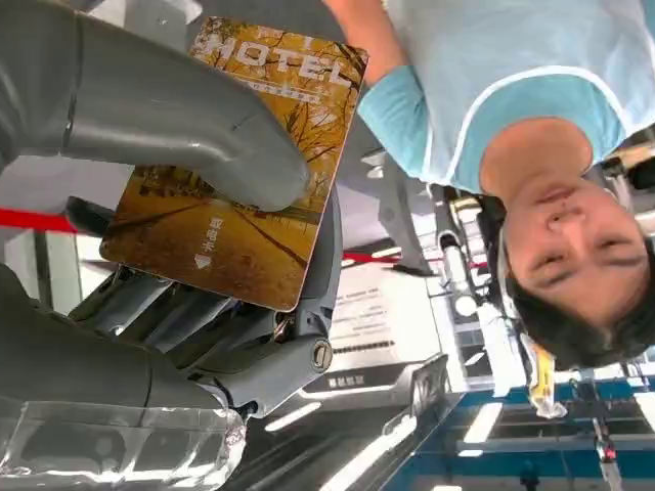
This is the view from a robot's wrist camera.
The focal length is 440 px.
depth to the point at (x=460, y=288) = 81.3in
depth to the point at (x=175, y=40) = 59.3in
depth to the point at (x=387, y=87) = 27.9in
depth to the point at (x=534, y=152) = 24.3in
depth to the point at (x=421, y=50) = 27.0in
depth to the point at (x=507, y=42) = 24.0in
